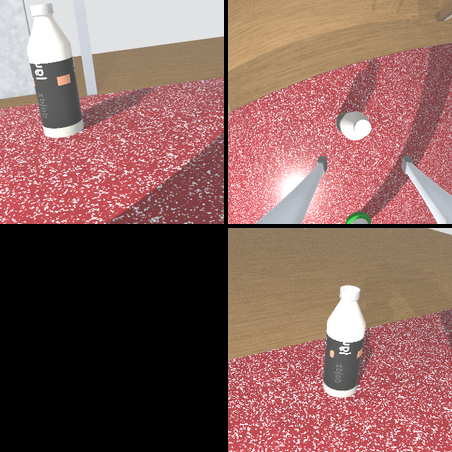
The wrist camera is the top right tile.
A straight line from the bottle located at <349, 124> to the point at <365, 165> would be 22.5 cm long.
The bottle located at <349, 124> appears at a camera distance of 29.1 cm.
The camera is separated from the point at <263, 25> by 100.9 cm.
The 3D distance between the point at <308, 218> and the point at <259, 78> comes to 98.1 cm.
